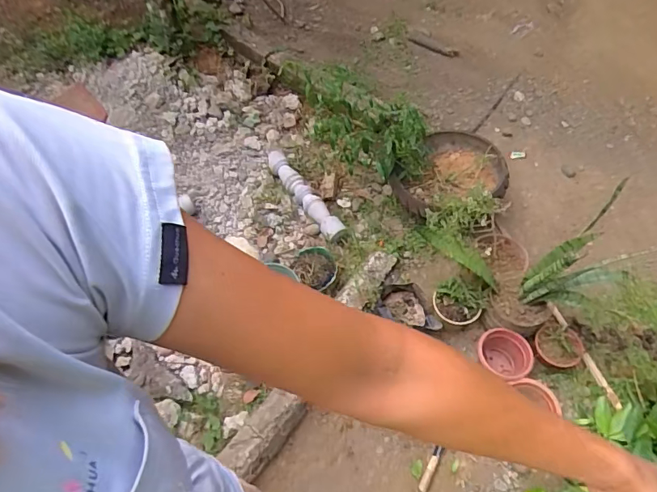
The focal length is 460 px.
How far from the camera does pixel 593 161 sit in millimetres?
1857

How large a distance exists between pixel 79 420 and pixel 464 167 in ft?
5.249

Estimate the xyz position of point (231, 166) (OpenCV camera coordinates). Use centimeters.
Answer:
(-38.1, -31.4, 179.5)

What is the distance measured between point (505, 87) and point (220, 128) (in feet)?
4.266

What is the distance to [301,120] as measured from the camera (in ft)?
6.186

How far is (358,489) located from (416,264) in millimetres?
724

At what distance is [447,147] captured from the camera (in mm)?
1728

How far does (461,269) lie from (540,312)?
0.270 m

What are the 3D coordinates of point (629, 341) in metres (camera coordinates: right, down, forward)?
(0.908, 0.289, 1.373)

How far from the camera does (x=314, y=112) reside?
1.864 meters

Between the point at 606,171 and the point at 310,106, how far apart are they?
121.0cm

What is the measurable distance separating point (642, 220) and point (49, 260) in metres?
1.961

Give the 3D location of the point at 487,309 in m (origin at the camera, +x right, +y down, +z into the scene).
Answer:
(0.468, 0.187, 1.339)

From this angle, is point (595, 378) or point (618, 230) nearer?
point (595, 378)

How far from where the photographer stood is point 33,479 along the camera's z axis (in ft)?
0.572

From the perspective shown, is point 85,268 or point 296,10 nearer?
point 85,268

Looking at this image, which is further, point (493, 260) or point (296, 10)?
point (296, 10)

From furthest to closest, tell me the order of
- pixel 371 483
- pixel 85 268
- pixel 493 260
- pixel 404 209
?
pixel 404 209, pixel 493 260, pixel 371 483, pixel 85 268

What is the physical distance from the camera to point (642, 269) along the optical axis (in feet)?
5.077

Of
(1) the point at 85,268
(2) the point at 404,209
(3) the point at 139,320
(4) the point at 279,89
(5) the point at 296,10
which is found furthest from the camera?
(5) the point at 296,10

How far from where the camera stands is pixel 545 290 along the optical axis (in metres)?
1.257

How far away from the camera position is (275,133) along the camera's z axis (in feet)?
6.187

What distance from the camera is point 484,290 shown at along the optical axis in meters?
1.371
